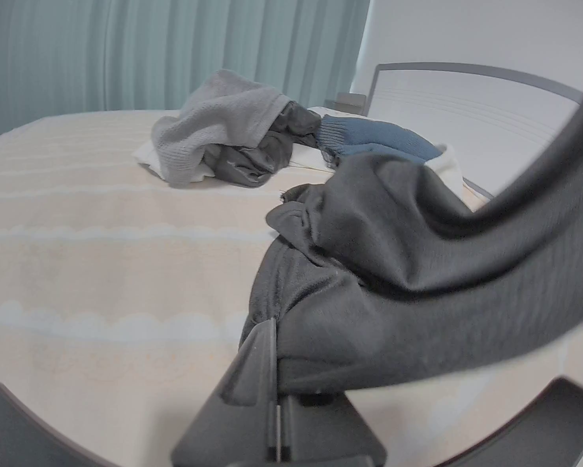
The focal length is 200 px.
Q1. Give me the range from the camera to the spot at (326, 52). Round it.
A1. Looks like 111cm.

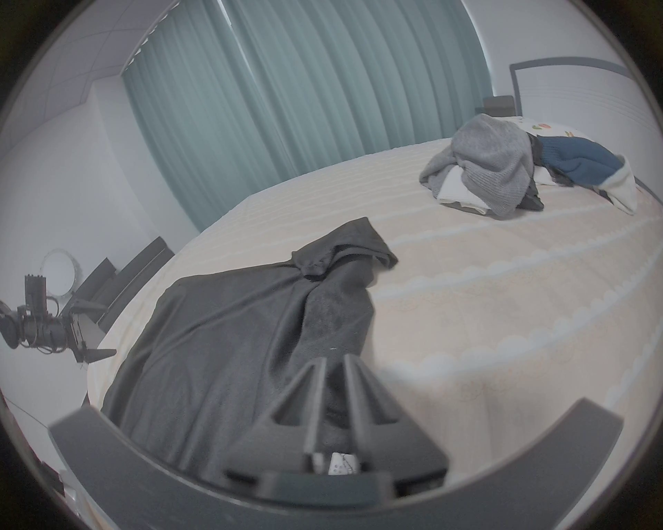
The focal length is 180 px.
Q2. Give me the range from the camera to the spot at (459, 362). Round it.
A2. Looks like 9cm.

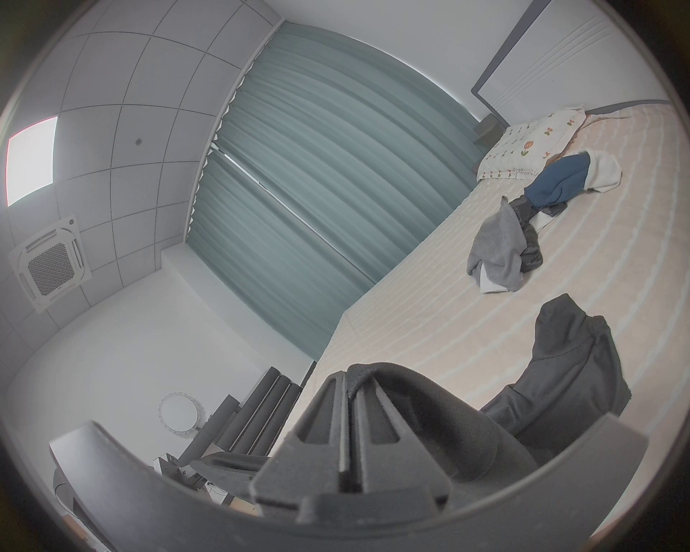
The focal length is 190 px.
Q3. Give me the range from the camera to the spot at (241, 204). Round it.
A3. Looks like 188cm.

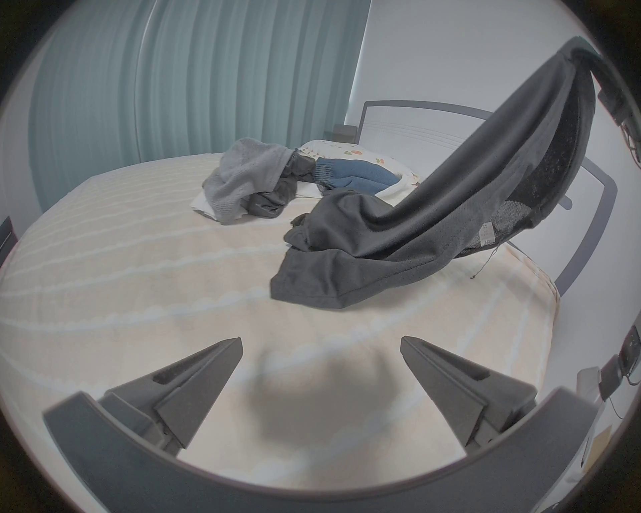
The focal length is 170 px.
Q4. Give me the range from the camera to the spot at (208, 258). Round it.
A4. Looks like 20cm.

